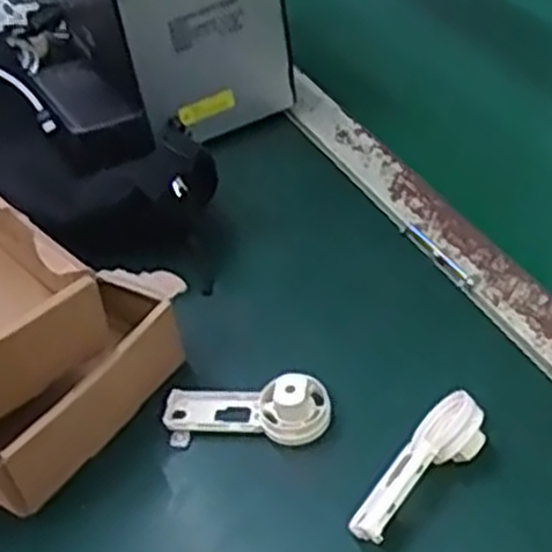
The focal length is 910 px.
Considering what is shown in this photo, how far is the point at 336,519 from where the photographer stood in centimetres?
46.2

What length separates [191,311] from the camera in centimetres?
60.5

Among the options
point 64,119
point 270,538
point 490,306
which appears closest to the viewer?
point 270,538

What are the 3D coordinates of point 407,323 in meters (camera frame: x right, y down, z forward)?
(0.082, 0.029, 0.559)

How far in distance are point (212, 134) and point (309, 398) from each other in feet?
0.982

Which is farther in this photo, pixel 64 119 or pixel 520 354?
pixel 64 119

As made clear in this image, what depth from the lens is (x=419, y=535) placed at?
458mm

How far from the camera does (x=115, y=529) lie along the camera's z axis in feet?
1.617

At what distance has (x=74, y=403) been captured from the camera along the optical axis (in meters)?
0.482

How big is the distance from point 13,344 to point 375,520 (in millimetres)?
198

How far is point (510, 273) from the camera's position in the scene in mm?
587

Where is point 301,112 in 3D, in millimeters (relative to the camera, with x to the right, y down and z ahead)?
(21, -135, 756)

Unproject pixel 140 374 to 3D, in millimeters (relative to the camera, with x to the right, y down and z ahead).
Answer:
(-76, 56, 520)

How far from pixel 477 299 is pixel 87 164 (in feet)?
1.006

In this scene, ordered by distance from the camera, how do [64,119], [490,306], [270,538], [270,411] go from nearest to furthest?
1. [270,538]
2. [270,411]
3. [490,306]
4. [64,119]

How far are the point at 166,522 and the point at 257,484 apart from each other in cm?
5.2

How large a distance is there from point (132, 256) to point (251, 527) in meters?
0.226

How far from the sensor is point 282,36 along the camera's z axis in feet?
2.332

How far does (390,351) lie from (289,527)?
0.428ft

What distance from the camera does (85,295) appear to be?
1.583ft

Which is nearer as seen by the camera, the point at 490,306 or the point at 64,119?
the point at 490,306

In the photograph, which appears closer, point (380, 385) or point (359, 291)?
point (380, 385)

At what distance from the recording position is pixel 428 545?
45.3 cm
